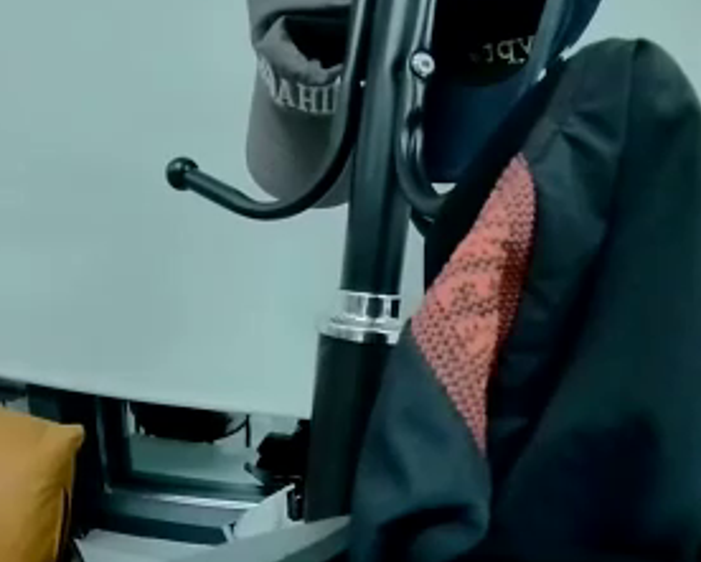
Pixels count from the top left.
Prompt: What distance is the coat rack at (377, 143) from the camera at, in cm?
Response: Around 17.9 cm.

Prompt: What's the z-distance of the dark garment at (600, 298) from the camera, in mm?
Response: 79 mm, roughly.

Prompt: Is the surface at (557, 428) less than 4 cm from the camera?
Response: No

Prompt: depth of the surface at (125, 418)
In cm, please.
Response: Depth: 84.3 cm.

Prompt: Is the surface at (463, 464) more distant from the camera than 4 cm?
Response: Yes

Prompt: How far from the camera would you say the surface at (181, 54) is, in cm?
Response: 53.9 cm, roughly.

